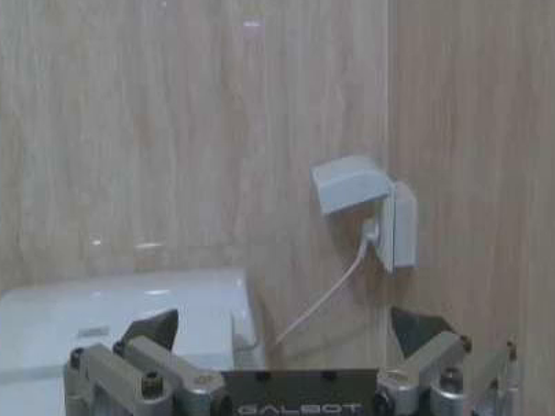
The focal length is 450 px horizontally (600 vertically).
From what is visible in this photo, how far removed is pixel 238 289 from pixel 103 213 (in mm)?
284

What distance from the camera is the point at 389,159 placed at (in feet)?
2.564

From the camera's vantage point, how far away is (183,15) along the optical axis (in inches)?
29.08

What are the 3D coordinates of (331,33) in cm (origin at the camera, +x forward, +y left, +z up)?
(75.7, -9.3, 22.4)

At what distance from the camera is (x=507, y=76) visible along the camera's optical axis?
1.378 ft

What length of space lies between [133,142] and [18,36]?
22.7 centimetres

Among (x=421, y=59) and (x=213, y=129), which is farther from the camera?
(x=213, y=129)

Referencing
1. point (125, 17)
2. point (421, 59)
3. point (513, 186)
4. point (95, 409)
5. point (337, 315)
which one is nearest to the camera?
point (95, 409)

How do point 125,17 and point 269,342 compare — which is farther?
point 269,342

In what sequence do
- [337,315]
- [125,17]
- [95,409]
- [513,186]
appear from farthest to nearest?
[337,315] > [125,17] > [513,186] > [95,409]

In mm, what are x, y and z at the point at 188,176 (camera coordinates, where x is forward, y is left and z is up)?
(786, 157, 42)

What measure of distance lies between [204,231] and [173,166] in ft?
0.334

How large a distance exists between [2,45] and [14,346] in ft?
1.283

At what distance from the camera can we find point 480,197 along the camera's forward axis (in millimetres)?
481

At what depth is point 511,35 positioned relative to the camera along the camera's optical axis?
41.0cm

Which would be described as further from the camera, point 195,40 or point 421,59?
point 195,40

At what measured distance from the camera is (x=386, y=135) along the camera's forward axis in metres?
0.786

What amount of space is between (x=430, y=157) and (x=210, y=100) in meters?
0.371

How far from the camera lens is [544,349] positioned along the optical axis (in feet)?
1.257

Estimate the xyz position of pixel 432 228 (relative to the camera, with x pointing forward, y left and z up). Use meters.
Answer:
(0.610, -0.210, -0.020)

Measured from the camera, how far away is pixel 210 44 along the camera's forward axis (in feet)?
2.461

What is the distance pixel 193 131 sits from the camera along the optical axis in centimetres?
77.3

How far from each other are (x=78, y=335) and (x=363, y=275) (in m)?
0.479
